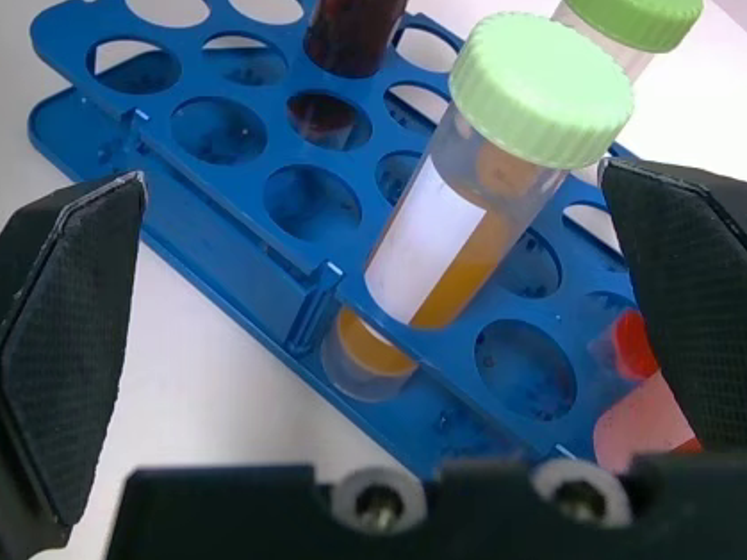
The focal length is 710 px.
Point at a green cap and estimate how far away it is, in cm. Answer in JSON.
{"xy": [533, 84], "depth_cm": 12.4}
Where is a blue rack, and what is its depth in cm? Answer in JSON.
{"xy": [268, 218], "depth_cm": 19.1}
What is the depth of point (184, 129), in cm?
22.0
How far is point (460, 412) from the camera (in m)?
0.214
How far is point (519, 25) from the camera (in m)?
0.136
